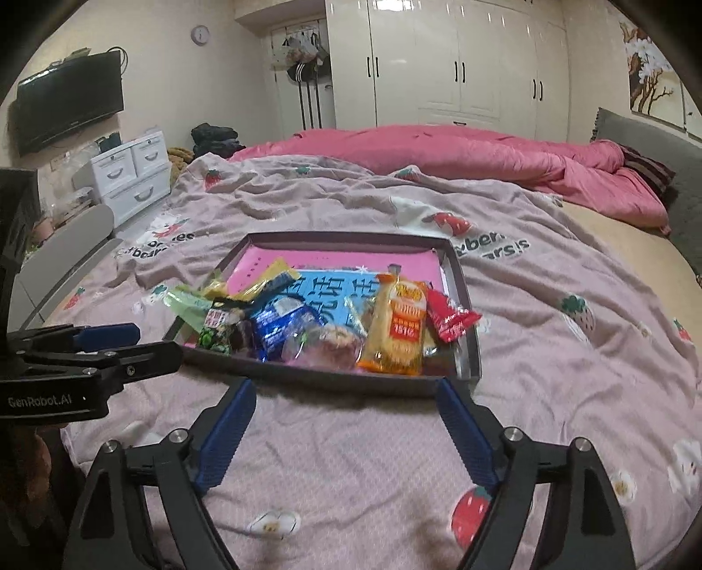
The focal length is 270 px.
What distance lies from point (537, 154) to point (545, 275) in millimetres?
709

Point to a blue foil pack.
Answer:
(281, 325)

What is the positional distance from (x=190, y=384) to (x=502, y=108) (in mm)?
2938

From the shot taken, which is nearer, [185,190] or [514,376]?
[514,376]

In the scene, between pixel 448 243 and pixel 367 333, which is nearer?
pixel 367 333

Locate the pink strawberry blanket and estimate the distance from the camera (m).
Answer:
[571,351], 0.213 m

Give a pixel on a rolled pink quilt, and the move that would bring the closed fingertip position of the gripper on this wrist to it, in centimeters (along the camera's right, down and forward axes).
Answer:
(461,154), offset (32.5, -47.6, 50.7)

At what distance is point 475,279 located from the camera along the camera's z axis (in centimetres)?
31.6

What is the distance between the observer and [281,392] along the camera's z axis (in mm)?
221

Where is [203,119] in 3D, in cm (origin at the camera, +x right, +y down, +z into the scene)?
(-127.5, -165.8, 169.1)

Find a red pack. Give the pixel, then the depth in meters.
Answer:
[452, 316], 0.213 meters

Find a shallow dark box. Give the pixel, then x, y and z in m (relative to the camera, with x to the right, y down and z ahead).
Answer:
[351,239], at (0.005, -0.096, 0.378)

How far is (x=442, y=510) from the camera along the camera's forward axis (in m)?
0.135

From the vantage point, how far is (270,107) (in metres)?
2.622

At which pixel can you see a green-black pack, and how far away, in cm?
(215,327), 24.7 cm

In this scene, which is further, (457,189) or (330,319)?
(457,189)

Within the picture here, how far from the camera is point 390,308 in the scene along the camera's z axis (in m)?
0.222

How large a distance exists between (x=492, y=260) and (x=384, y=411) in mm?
251

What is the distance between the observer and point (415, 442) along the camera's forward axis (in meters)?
0.181

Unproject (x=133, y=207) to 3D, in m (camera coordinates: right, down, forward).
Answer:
(-1.164, -0.541, 1.041)

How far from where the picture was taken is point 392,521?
0.135 m

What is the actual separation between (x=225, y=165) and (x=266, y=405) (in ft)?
2.401

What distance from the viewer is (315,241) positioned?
387 millimetres
